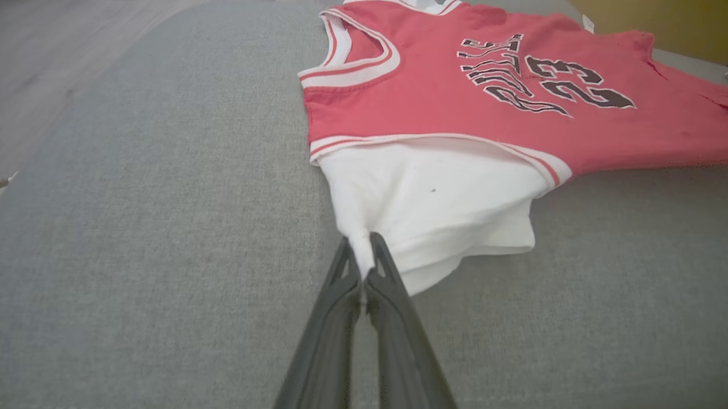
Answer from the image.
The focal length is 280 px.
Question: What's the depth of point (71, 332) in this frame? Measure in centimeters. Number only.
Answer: 13.1

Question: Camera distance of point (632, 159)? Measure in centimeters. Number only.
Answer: 18.0

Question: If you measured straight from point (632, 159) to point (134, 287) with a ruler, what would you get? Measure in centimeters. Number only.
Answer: 30.4

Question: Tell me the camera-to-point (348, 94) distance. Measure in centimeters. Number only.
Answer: 23.7

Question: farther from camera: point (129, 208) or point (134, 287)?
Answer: point (129, 208)

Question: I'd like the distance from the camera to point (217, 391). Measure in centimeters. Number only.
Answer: 12.5

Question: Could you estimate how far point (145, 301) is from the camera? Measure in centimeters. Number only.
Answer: 13.9

